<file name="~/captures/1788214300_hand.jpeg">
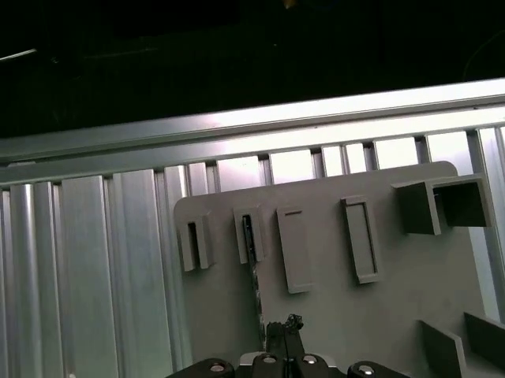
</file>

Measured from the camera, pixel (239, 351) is nine inches away.
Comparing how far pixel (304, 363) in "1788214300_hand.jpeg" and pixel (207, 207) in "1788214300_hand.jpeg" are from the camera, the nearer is pixel (304, 363) in "1788214300_hand.jpeg".
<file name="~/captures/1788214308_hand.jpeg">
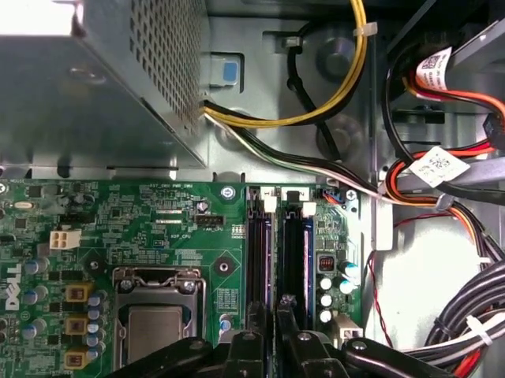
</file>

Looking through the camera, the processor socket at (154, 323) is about seven inches away.
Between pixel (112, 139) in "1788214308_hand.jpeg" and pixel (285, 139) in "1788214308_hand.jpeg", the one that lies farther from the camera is pixel (285, 139) in "1788214308_hand.jpeg".
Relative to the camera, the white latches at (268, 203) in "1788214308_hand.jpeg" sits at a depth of seven inches.
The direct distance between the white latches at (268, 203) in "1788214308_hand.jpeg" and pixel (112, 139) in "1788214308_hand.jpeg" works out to three inches.
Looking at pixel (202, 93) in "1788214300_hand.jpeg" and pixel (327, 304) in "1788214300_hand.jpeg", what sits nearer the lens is pixel (327, 304) in "1788214300_hand.jpeg".
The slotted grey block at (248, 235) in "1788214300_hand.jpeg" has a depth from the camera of eight inches.
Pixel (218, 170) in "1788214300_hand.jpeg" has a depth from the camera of nine inches.
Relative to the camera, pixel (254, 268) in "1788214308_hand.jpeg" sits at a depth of seven inches.
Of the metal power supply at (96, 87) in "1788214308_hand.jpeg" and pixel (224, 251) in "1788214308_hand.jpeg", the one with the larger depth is pixel (224, 251) in "1788214308_hand.jpeg".
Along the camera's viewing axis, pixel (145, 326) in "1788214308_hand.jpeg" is seven inches out.
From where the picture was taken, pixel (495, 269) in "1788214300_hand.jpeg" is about nine inches away.
